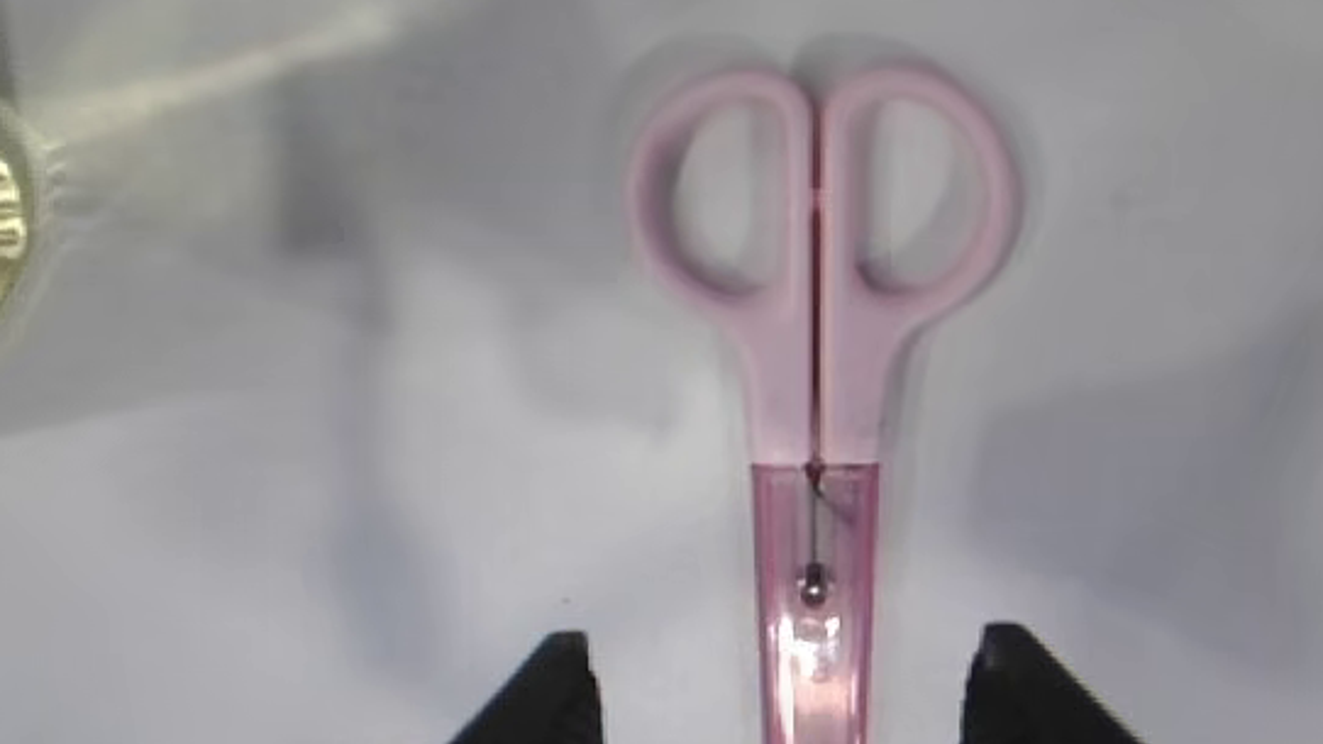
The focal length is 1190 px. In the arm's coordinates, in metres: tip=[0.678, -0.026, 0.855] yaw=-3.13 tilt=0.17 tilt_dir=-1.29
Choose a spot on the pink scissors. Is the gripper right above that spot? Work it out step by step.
Pink scissors: at (818, 432)
Where the gripper would land: (784, 487)
Error right in the picture ≈ 0.004 m
Error up in the picture ≈ 0.008 m
Picture right, in the arm's axes = (cos(yaw), sin(yaw)) = (cos(-3.13), sin(-3.13)) = (-1.000, -0.012)
Picture up, in the arm's axes = (-sin(yaw), cos(yaw)) = (0.012, -1.000)
Move = error right * picture right + error up * picture up = 0.004 * (-1.000, -0.012) + 0.008 * (0.012, -1.000) = (-0.004, -0.008) m
Goal = tip + move = (0.678, -0.026) + (-0.004, -0.008) = (0.674, -0.034) m
Distance to move = sqrt((-0.004)^2 + (-0.008)^2) = 0.009 m
Lined up (within 0.02 m)? 0.009 < 0.02, so yes
